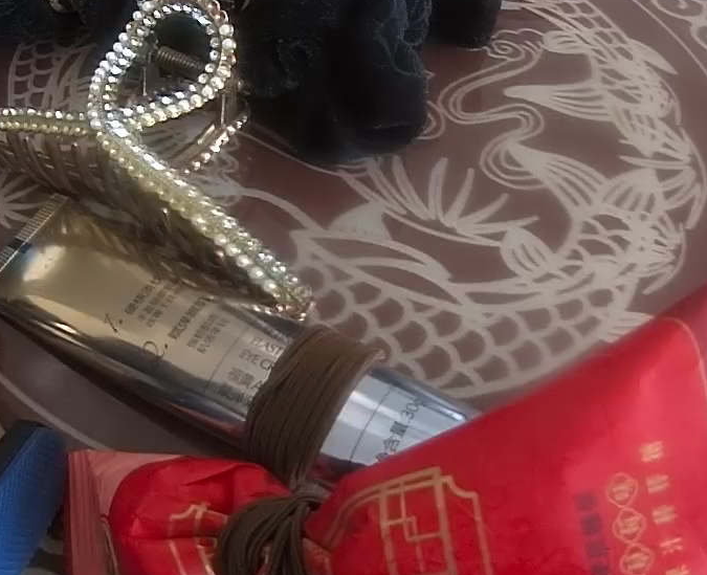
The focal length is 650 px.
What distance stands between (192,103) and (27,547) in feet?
0.292

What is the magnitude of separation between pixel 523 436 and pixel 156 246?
9.1 cm

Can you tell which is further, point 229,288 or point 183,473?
point 229,288

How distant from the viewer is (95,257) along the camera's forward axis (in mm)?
127

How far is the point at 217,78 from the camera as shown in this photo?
128 mm

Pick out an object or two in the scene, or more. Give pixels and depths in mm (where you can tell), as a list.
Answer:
- red snack packet (586,521): 57 mm
- brown hair tie (271,551)

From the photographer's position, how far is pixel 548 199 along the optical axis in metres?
0.150

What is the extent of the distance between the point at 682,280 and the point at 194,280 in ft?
0.360

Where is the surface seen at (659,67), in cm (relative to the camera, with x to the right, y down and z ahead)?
(9.9, -6.9, 18.2)

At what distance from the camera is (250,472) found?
9.4 cm

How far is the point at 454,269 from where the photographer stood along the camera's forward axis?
0.139 m

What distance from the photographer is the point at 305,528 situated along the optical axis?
0.242 feet

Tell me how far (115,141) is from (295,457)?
0.226ft

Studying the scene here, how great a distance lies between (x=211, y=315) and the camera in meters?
0.117

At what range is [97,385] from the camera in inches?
4.80

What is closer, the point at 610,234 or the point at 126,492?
the point at 126,492

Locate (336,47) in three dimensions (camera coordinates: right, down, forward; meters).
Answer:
(-0.003, -0.052, 0.133)

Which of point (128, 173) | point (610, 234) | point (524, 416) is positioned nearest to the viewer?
point (524, 416)
